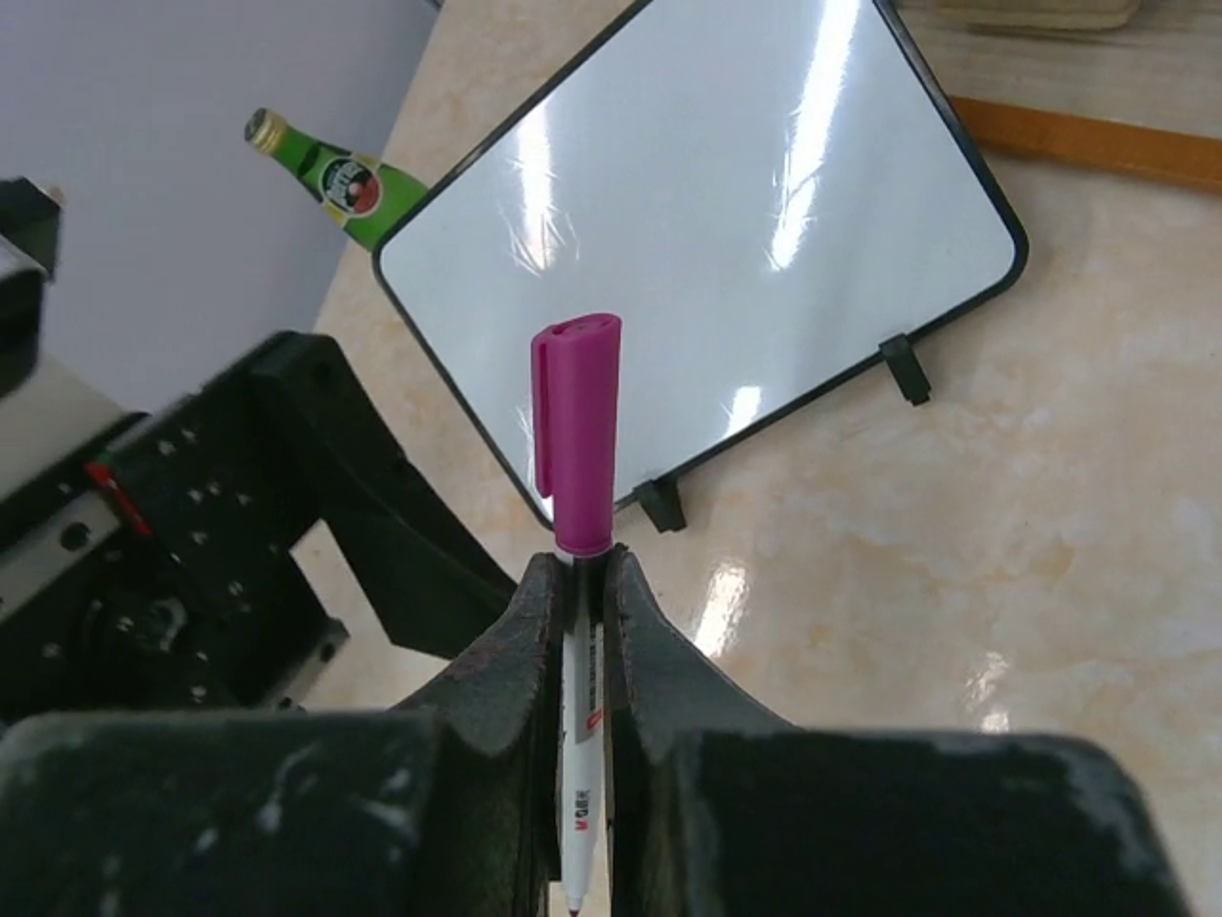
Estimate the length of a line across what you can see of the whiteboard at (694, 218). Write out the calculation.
Actual size ≈ 29.6 cm
Edge pixels: (438, 367), (931, 82)
Size in pixels = sqrt((931 - 438)^2 + (367 - 82)^2) = 569 px
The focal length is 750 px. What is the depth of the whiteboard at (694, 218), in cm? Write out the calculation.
Depth = focal length * actual size / size in pixels = 750 * 29.6 / 569 = 39.0 cm
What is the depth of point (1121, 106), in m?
0.357
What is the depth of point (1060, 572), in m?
0.323
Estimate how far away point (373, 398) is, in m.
0.659
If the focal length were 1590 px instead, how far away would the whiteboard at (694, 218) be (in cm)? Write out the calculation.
Depth = focal length * actual size / size in pixels = 1590 * 29.6 / 569 = 82.7 cm
